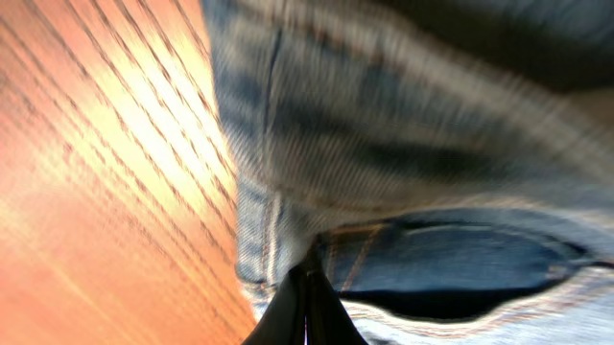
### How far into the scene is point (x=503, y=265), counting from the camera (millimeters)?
98 millimeters

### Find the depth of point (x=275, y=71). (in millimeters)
70 millimeters

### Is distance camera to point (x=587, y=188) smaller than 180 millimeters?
yes

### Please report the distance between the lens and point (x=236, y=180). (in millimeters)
88 millimeters

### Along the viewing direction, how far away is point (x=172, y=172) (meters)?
0.087 meters

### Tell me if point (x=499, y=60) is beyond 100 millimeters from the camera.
no

